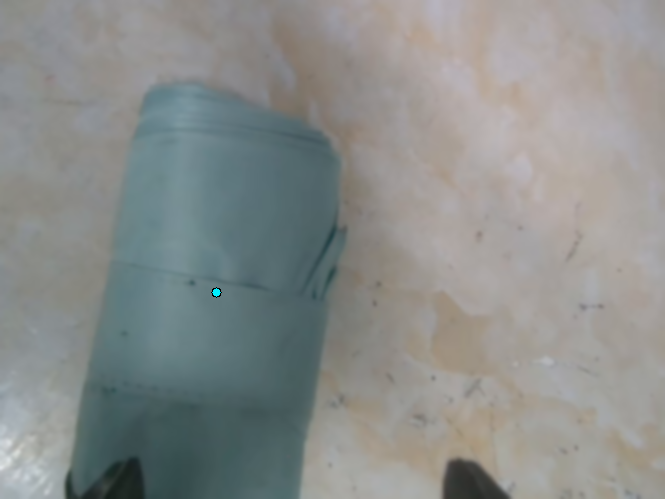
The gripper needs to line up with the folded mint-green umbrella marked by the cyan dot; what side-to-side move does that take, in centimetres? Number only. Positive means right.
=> -2.3
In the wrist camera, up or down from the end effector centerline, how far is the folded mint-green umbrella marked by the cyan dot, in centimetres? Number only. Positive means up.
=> 2.7
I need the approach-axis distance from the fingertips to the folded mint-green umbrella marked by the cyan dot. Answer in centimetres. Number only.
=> 3.3
